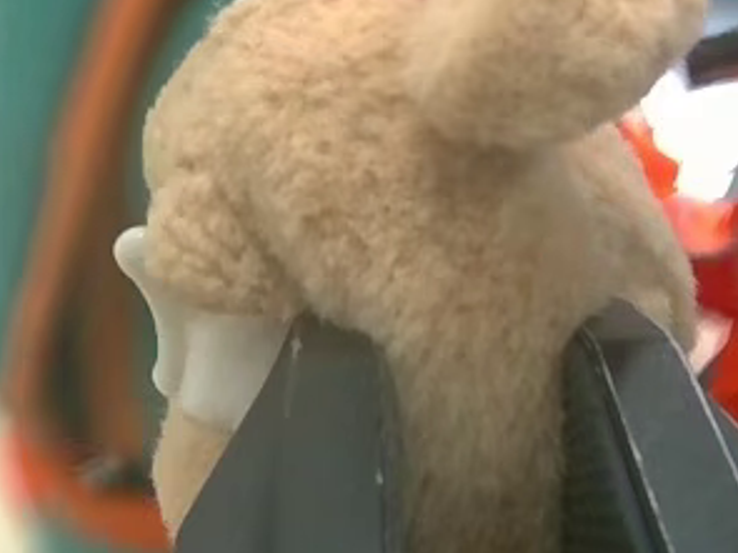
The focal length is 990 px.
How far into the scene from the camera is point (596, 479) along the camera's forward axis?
0.07 m

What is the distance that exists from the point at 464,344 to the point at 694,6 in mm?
31

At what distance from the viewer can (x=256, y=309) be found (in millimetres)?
87

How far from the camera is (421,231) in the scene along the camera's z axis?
0.08 meters

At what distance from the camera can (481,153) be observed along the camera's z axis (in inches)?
3.14

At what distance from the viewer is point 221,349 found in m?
0.09

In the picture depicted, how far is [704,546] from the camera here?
0.06 metres

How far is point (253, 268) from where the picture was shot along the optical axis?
8.6 cm

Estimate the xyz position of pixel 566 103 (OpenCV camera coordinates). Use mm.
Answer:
(14, -13, 73)

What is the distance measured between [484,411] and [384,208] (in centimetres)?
1.8

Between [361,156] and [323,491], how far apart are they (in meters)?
0.03

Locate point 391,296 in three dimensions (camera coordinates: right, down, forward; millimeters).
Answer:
(2, 2, 78)

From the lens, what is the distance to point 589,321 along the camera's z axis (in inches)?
3.19

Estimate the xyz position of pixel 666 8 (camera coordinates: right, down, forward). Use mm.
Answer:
(21, -19, 71)

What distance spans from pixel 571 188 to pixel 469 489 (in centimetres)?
2.6

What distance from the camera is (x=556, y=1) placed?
0.07m
